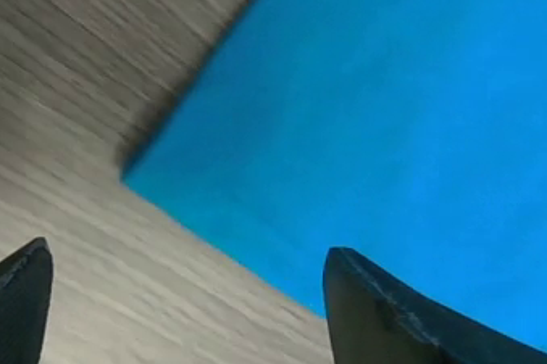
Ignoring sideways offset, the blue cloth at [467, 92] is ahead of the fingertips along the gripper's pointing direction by 5.8 cm.
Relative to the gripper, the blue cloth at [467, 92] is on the right.
